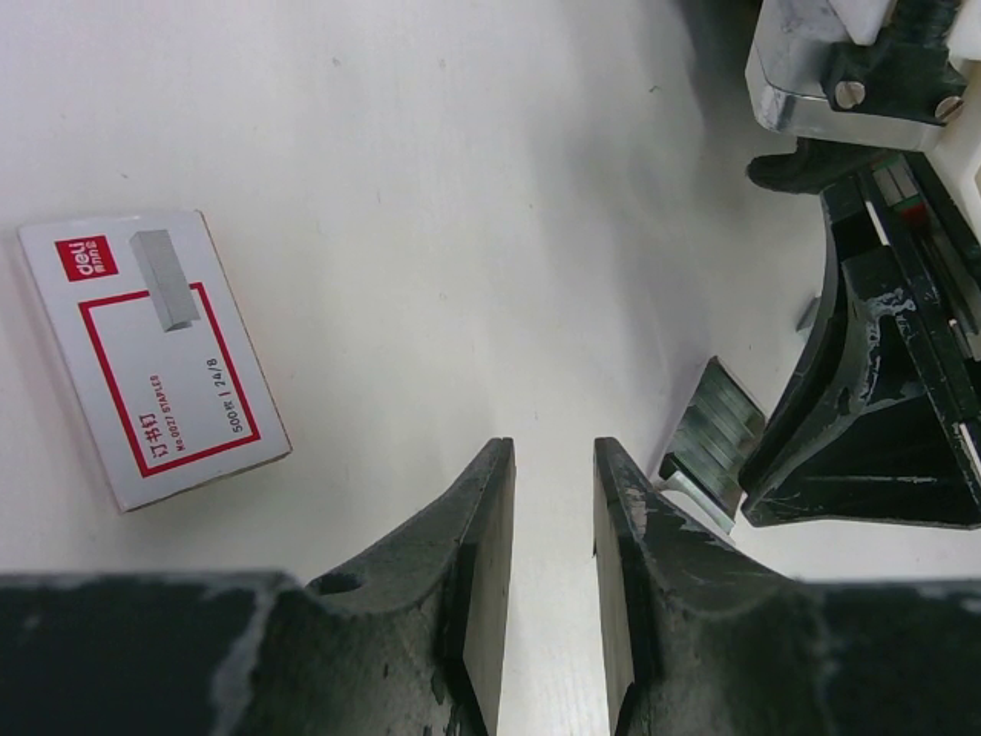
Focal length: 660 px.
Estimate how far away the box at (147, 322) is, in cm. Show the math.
True span ≈ 6.7 cm
Edge pixels: (109, 218), (205, 480)
Span in the image = √((205 - 109)² + (480 - 218)²) = 279 px
Distance = focal length × true span / span in the image = 660 × 6.7 / 279 = 15.8 cm
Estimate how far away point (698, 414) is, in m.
0.279
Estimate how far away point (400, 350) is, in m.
0.207
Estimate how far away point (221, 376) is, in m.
0.163
